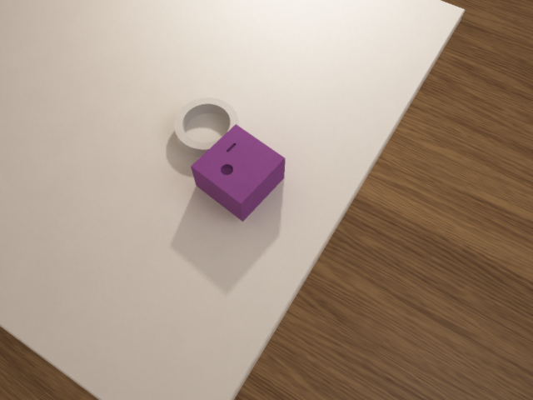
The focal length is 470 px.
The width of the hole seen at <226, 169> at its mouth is 0.018 m.
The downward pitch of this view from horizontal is 62 degrees.
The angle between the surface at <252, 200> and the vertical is 0 degrees.
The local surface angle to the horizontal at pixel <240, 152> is 0 degrees.
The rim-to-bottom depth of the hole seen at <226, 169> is 0.009 m.
